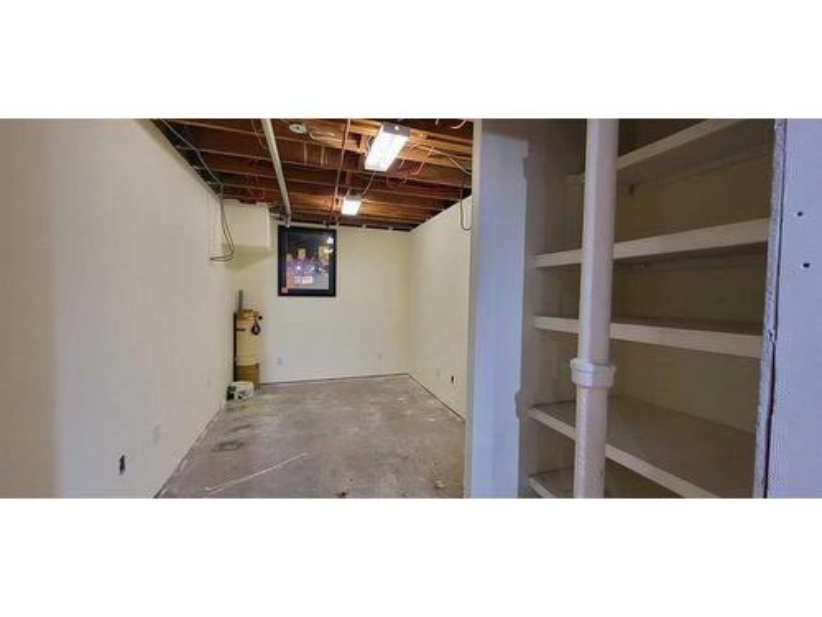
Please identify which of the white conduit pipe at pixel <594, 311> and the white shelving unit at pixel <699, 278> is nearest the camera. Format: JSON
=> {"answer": "white conduit pipe"}
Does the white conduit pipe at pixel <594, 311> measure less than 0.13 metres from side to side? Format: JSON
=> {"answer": true}
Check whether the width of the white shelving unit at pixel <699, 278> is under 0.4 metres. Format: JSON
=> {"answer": false}
